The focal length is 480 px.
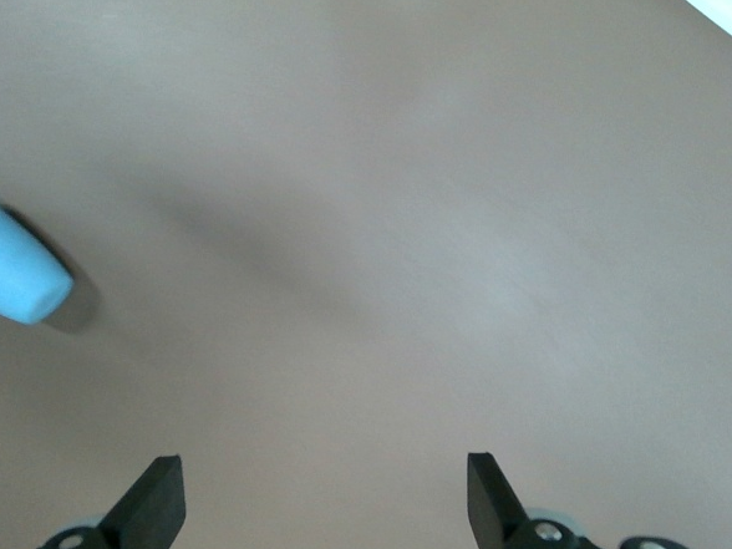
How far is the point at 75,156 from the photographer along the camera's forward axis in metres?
0.427

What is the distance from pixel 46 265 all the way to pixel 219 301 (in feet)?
0.479

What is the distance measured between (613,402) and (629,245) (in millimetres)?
148

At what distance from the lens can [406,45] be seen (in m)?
0.422

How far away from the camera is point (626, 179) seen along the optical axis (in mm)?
434

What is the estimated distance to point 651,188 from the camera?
1.427 ft

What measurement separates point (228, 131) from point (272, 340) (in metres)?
0.193

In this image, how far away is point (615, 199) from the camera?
0.436 meters

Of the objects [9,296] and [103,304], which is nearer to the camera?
[9,296]

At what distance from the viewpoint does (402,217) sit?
0.436 m

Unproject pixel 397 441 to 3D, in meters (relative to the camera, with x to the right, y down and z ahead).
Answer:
(0.030, 0.159, 0.456)

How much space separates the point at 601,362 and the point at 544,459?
0.108 metres

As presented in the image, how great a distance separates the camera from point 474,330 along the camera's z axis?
44.6cm

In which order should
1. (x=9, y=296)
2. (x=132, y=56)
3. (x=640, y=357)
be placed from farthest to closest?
1. (x=640, y=357)
2. (x=132, y=56)
3. (x=9, y=296)

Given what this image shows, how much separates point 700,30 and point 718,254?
196 millimetres

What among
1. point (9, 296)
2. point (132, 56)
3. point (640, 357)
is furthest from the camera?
point (640, 357)

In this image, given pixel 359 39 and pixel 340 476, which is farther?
pixel 340 476

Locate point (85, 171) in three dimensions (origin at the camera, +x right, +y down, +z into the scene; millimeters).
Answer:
(-254, -93, 430)

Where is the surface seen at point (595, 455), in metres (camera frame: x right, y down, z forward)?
(0.220, 0.173, 0.458)

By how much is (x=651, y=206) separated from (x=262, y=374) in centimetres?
38.8

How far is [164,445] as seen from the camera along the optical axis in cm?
45.6

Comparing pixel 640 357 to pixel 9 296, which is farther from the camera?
pixel 640 357

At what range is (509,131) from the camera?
43.0 centimetres
